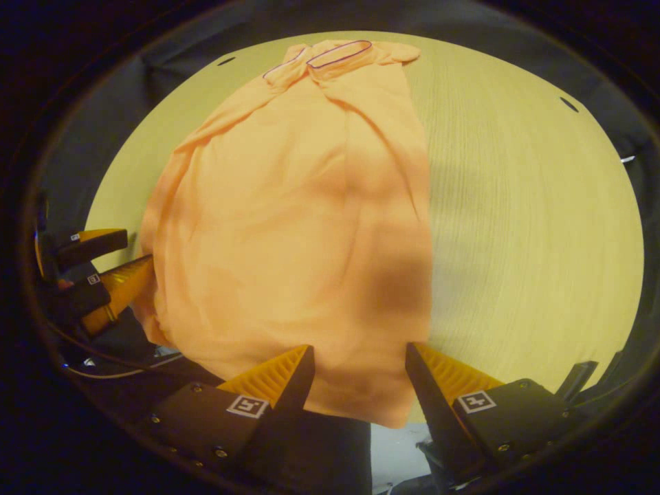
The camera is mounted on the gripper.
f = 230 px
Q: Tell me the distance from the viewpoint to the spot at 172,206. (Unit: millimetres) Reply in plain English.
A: About 166 mm from the camera.
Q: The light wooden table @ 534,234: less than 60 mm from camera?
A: no
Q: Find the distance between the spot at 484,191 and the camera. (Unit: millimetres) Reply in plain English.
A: Looks like 133 mm.
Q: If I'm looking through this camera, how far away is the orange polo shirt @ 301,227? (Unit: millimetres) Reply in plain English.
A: Somewhere near 146 mm.
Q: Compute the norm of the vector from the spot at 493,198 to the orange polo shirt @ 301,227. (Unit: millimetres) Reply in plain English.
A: About 145 mm, straight-line.
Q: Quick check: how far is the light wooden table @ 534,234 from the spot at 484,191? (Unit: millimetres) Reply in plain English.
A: approx 58 mm
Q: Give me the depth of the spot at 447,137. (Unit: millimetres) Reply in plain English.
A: It's 148 mm away.
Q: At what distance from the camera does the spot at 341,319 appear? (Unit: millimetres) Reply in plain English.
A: I'd estimate 134 mm.
